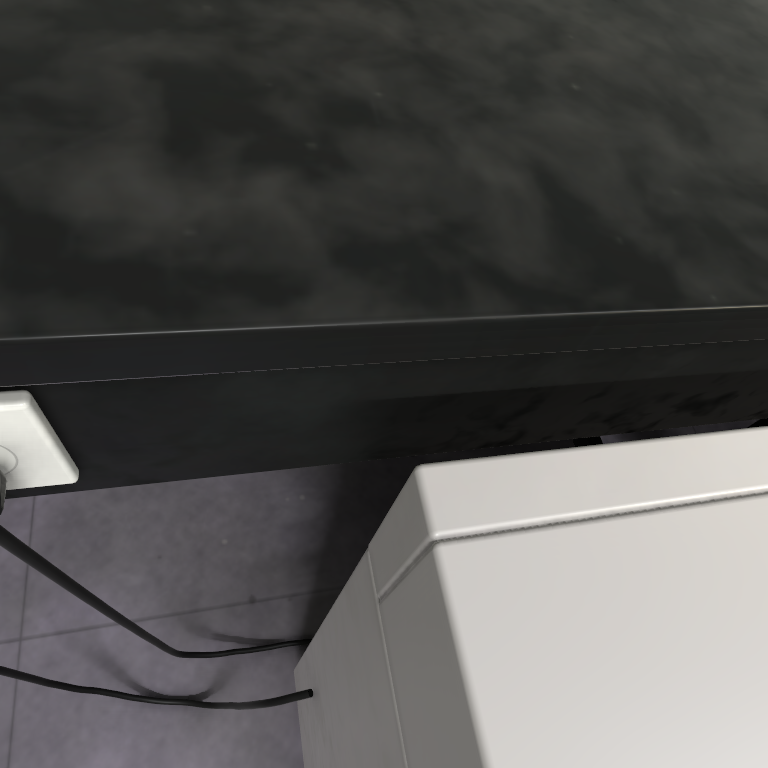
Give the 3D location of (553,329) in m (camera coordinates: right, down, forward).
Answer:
(0.071, -0.023, 0.248)

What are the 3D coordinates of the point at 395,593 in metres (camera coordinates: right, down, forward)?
(0.005, 0.088, 0.247)

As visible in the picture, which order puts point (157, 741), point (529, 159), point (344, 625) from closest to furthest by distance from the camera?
point (529, 159)
point (344, 625)
point (157, 741)

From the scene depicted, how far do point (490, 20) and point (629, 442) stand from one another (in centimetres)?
27.1

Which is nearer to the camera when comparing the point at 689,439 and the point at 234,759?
the point at 689,439

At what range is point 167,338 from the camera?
0.203 meters

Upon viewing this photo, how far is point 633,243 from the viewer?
0.892ft

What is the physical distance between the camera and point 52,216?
216 millimetres

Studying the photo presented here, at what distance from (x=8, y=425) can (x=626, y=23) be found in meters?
0.426

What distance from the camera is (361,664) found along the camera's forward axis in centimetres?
32.9

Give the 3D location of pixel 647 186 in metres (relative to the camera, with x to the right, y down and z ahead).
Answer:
(0.132, -0.099, 0.297)

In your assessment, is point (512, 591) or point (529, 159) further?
point (529, 159)

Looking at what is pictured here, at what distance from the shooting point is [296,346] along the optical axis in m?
0.222

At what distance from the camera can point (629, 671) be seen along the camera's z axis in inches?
7.35

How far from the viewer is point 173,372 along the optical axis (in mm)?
221

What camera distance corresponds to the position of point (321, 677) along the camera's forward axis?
0.506 meters

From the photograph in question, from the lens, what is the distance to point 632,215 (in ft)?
0.926

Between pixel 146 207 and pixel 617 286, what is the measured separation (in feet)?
0.642

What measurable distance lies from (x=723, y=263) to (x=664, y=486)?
12.1 centimetres

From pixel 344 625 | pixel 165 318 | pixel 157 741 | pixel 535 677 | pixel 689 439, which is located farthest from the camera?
pixel 157 741

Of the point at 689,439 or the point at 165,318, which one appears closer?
the point at 165,318

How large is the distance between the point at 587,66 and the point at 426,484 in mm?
283

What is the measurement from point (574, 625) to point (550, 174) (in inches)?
8.05
